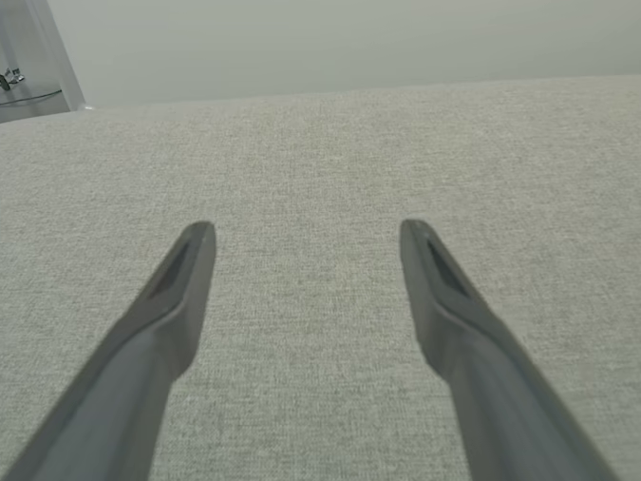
Relative to the camera, the spot at [25, 419] sits at a depth of 0.171 m.
Of the pair the spot at [218, 175] and the spot at [251, 48], the one farther out is the spot at [251, 48].
The camera is separated from the spot at [585, 54] by 0.585 m.
Going straight from the spot at [246, 202] to the spot at [251, 48] covers 0.399 m.
The distance between the lens and the spot at [246, 202] is 0.256 m.
Between the spot at [268, 333] and the spot at [170, 163], the nearer to the camera turns out to be the spot at [268, 333].
